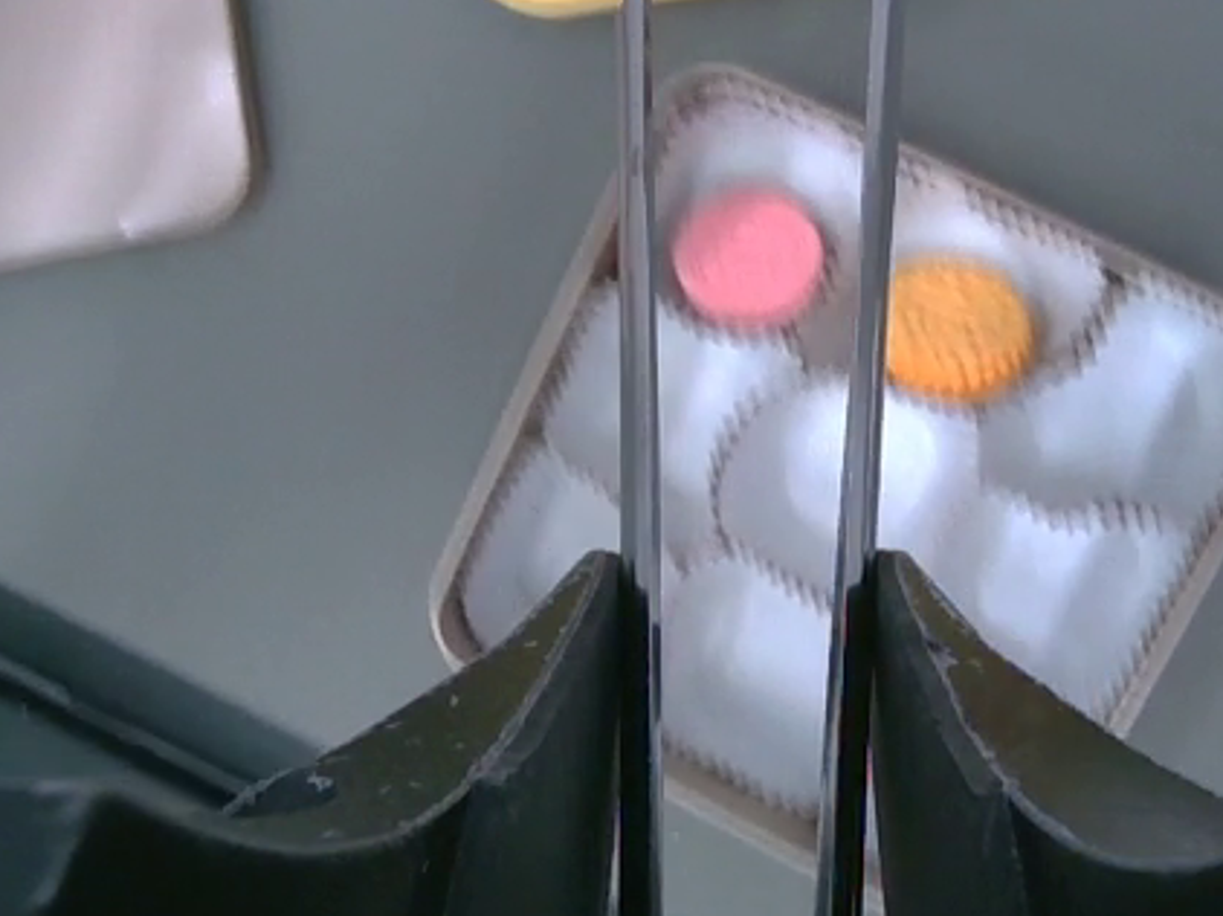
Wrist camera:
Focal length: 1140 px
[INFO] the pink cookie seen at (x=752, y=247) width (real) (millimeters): 44
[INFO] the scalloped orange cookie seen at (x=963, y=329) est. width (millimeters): 41
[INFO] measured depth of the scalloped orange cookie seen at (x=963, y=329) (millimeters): 320
